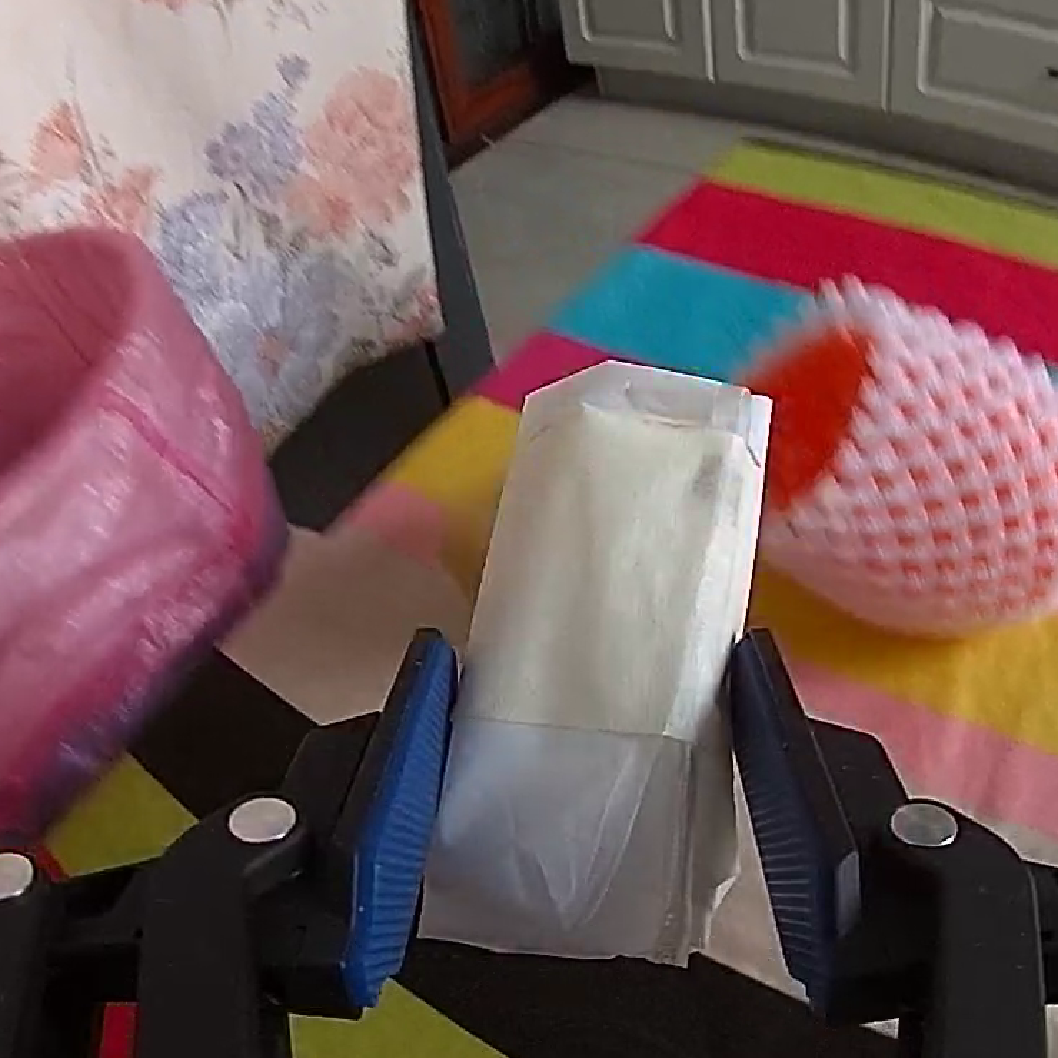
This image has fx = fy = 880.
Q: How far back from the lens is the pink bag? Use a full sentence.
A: The camera sees the pink bag at a depth of 203 mm.
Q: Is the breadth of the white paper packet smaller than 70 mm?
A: Yes.
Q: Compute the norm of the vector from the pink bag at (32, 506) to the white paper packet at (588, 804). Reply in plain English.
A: Straight-line distance, the pink bag at (32, 506) to the white paper packet at (588, 804): 181 mm.
